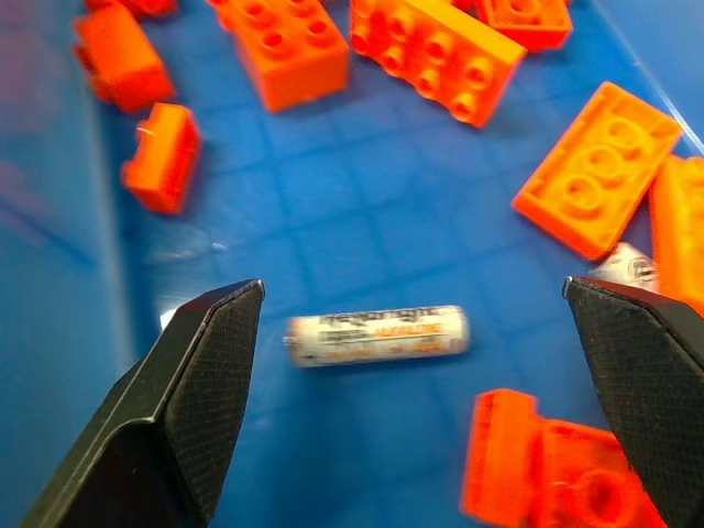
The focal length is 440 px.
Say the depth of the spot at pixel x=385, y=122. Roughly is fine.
16cm
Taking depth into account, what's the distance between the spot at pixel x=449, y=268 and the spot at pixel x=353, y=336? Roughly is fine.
4cm
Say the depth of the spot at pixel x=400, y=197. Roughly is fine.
14cm
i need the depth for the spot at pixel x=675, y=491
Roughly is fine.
7cm
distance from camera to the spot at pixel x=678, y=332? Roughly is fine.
7cm
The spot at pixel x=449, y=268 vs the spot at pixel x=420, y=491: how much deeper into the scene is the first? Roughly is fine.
3cm
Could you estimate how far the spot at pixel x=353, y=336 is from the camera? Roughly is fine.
11cm
